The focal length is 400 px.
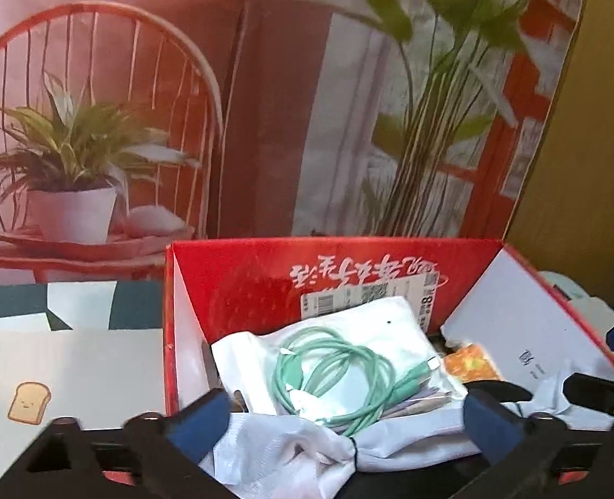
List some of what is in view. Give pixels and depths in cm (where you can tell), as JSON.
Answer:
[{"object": "white cloth", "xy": [298, 451]}, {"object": "cartoon-print cloth", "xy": [23, 366], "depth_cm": 28.5}, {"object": "open red strawberry box", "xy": [330, 271], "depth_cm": 30.1}, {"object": "coiled green cable", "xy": [336, 372]}]

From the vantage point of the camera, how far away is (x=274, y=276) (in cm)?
29.1

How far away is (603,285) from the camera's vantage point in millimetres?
643

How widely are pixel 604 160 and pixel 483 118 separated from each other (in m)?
0.28

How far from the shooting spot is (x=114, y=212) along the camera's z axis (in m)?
0.49

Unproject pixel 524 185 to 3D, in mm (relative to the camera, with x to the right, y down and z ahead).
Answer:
(359, -117, 584)

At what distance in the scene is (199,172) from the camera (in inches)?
19.30

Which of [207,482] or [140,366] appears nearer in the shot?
[207,482]

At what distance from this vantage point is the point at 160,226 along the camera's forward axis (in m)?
0.52

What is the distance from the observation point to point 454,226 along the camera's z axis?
23.95 inches

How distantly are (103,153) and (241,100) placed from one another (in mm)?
187

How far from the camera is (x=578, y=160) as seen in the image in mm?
554

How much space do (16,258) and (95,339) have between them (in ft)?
0.95

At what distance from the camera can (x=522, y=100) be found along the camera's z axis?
50.0cm

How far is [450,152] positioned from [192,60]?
37.2 centimetres

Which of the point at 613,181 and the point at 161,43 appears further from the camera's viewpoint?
the point at 613,181

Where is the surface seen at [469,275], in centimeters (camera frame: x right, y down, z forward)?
(15.1, 2.2, 34.5)

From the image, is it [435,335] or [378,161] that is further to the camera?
[378,161]
